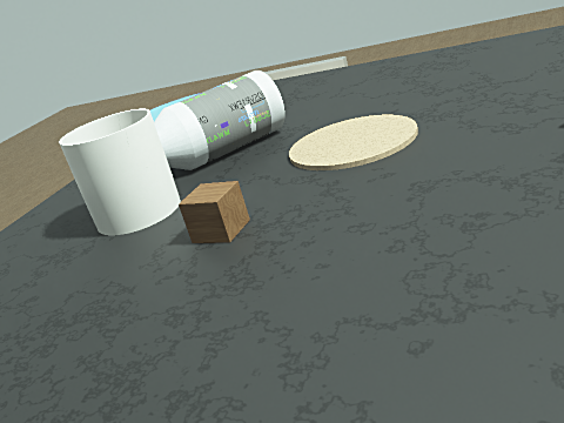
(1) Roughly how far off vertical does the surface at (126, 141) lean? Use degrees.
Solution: 0 degrees
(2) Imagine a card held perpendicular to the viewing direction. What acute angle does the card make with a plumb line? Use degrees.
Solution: 24 degrees
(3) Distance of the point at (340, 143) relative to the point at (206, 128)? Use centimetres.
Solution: 11.4 centimetres
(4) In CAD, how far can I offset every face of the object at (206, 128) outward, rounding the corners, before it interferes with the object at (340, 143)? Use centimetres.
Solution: 3.8 centimetres
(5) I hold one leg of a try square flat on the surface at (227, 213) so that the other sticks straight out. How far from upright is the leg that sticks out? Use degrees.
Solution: 89 degrees
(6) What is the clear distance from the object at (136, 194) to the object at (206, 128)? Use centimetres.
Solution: 0.6 centimetres
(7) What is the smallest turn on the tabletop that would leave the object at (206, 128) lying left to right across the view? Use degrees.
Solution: 34 degrees
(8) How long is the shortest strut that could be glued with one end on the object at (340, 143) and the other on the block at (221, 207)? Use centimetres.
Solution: 7.8 centimetres
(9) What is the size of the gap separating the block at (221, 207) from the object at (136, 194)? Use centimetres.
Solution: 4.9 centimetres
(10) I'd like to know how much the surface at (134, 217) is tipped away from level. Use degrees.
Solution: 88 degrees
